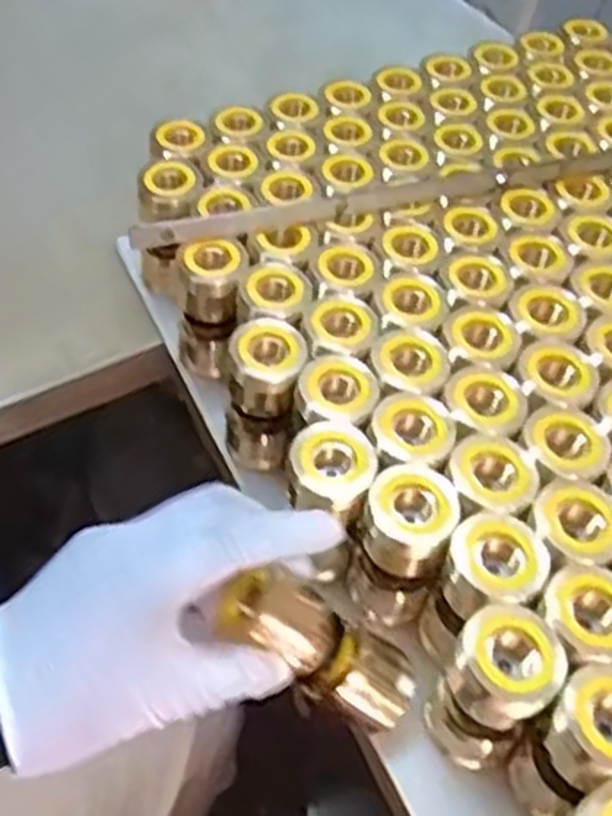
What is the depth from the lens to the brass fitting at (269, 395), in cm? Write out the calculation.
Edge pixels: (276, 319), (244, 468)
Real span parallel to the image plane ≈ 8.5 cm
Span in pixels = √((276 − 244)² + (468 − 319)²) = 152 px
Focal length ≈ 890 px
Distance from the camera = focal length × real span ÷ span in pixels = 890 × 8.5 ÷ 152 = 49.8 cm
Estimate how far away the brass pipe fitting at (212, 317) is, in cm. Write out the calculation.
Edge pixels: (212, 238), (212, 379)
Real span parallel to the image plane ≈ 8.5 cm
Span in pixels = 379 − 238 = 141 px
Distance from the camera = focal length × real span ÷ span in pixels = 890 × 8.5 ÷ 141 = 53.7 cm
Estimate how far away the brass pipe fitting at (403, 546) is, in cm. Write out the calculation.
Edge pixels: (428, 468), (368, 623)
Real span parallel to the image plane ≈ 8.2 cm
Span in pixels = √((428 − 368)² + (623 − 468)²) = 166 px
Distance from the camera = focal length × real span ÷ span in pixels = 890 × 8.2 ÷ 166 = 44.0 cm
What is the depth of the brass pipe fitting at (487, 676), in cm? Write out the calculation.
Edge pixels: (543, 621), (440, 748)
Real span parallel to the image plane ≈ 7.2 cm
Span in pixels = √((543 − 440)² + (748 − 621)²) = 164 px
Distance from the camera = focal length × real span ÷ span in pixels = 890 × 7.2 ÷ 164 = 39.1 cm
